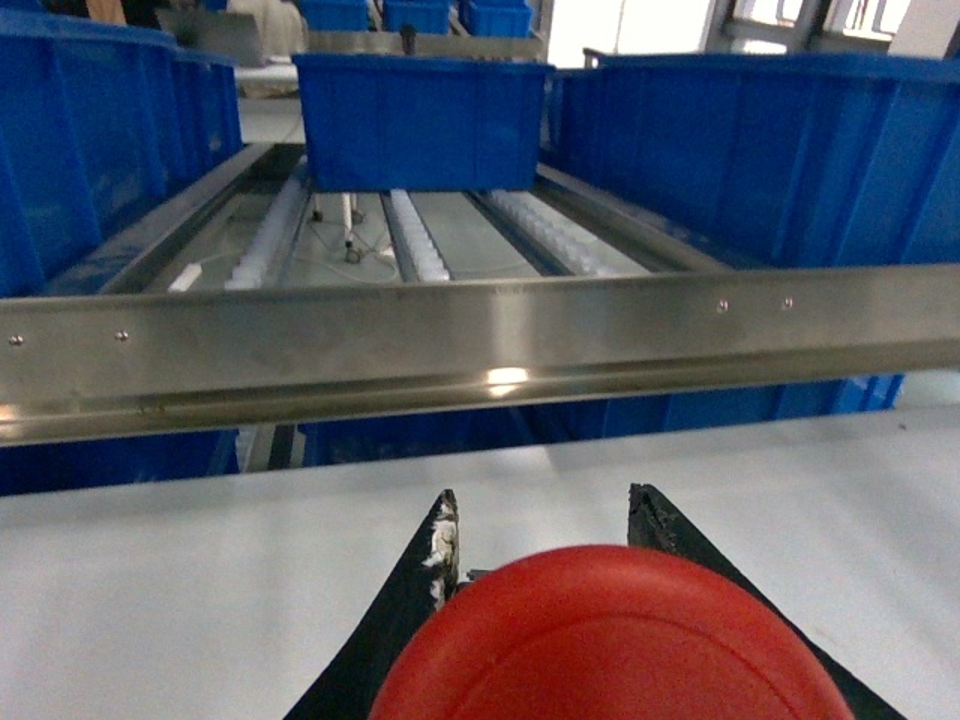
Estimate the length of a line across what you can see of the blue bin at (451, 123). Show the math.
Real span ≈ 31.9 cm
Edge pixels: (305, 123), (539, 123)
Apparent span = 539 − 305 = 234 px
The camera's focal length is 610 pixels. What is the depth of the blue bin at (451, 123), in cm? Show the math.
Depth = focal length × real span / apparent span = 610 × 31.9 / 234 = 83.2 cm
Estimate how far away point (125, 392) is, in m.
0.388
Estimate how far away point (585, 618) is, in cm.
6.1
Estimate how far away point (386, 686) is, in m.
0.061
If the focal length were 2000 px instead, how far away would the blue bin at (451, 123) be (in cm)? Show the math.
Depth = focal length × real span / apparent span = 2000 × 31.9 / 234 = 272.6 cm
